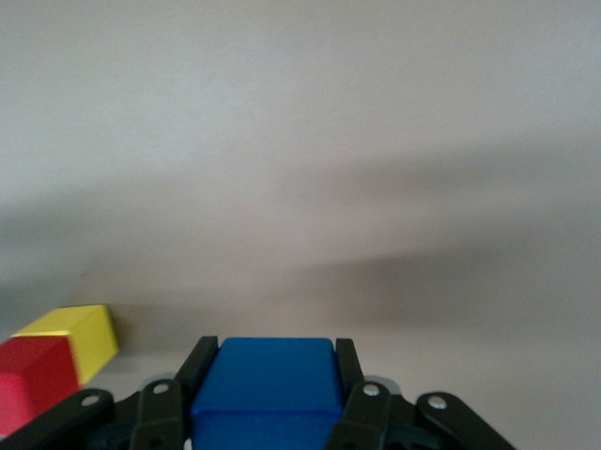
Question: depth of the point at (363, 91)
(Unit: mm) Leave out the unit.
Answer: 265

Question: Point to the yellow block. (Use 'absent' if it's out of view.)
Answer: (83, 336)

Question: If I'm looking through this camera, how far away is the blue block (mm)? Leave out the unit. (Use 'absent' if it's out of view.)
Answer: 127

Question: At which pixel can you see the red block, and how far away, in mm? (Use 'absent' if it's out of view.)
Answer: (33, 384), 239 mm

